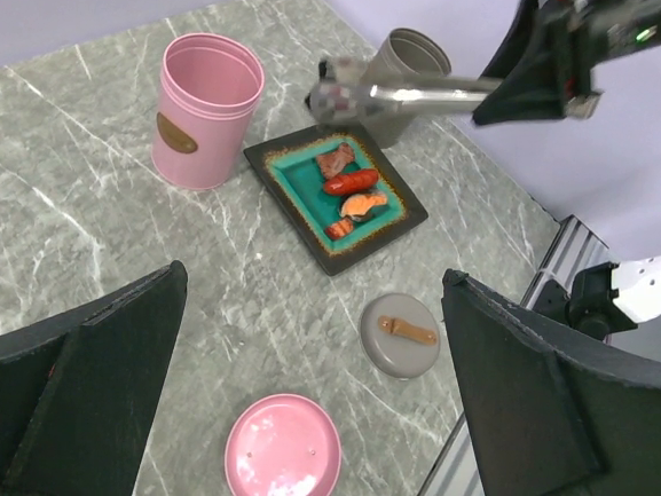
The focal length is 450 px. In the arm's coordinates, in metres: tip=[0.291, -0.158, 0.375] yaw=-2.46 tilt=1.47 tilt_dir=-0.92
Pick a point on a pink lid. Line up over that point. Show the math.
Pink lid: at (282, 450)
Spot straight below the gripper: (185, 433)
Error right in the picture ≈ 0.097 m
Error up in the picture ≈ -0.011 m
Picture right, in the arm's axes = (cos(yaw), sin(yaw)) = (cos(-2.46), sin(-2.46)) = (-0.777, -0.630)
Picture up, in the arm's axes = (-sin(yaw), cos(yaw)) = (0.630, -0.777)
Move = error right · picture right + error up · picture up = 0.097 · (-0.777, -0.630) + (-0.011) · (0.630, -0.777) = (-0.082, -0.053) m
New position = tip + move = (0.291, -0.158) + (-0.082, -0.053) = (0.209, -0.211) m
Distance to move = √((-0.082)² + (-0.053)²) = 0.098 m
Lined up to begin with (within 0.02 m)? 0.098 ≥ 0.02, so no
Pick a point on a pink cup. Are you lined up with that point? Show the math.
Pink cup: at (211, 78)
Spot straight below the gripper: (185, 433)
Error right in the picture ≈ -0.052 m (measured parallel to the ground, though from here the point appears right of the landing spot)
Error up in the picture ≈ 0.366 m
Picture right, in the arm's axes = (cos(yaw), sin(yaw)) = (cos(-2.46), sin(-2.46)) = (-0.777, -0.630)
Picture up, in the arm's axes = (-sin(yaw), cos(yaw)) = (0.630, -0.777)
Move = error right · picture right + error up · picture up = -0.052 · (-0.777, -0.630) + 0.366 · (0.630, -0.777) = (0.271, -0.252) m
New position = tip + move = (0.291, -0.158) + (0.271, -0.252) = (0.562, -0.410) m
Distance to move = √(0.271² + (-0.252)²) = 0.370 m
Lined up (within 0.02 m)? 0.370 ≥ 0.02, so no
